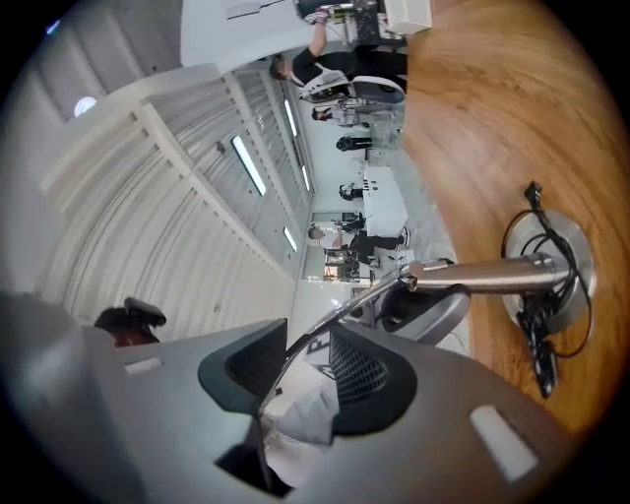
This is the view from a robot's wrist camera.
In this picture, how far from the camera is the point at (378, 206), in meters? Answer in a sentence. -> It's about 2.46 m away.
What's the depth of the point at (394, 229) in this frame, in meters? Tell me briefly. -> Maybe 2.61 m.
Find the depth of the point at (410, 237). [meters] Answer in a sentence. -> It's roughly 2.24 m from the lens.
Looking at this photo, would you say the point at (343, 219) is nearer to the camera than the point at (225, 165)? (Y/N) -> N
When you look at this photo, can you tell me which of the two, the point at (266, 208) or the point at (202, 208), is positioned farther away from the camera that took it? Answer in a sentence. -> The point at (266, 208) is the farther one.
